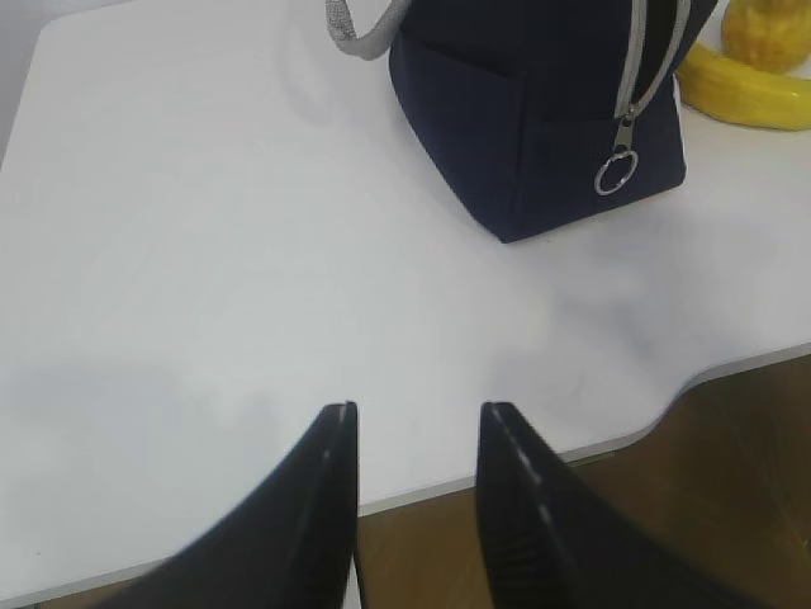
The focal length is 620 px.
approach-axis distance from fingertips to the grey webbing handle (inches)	12.1
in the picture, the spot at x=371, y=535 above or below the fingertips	below
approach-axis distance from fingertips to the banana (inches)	14.5
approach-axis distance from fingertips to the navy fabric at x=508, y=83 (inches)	10.1
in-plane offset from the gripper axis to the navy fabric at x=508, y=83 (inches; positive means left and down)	-2.0, -2.1
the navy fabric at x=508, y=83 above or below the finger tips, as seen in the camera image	above
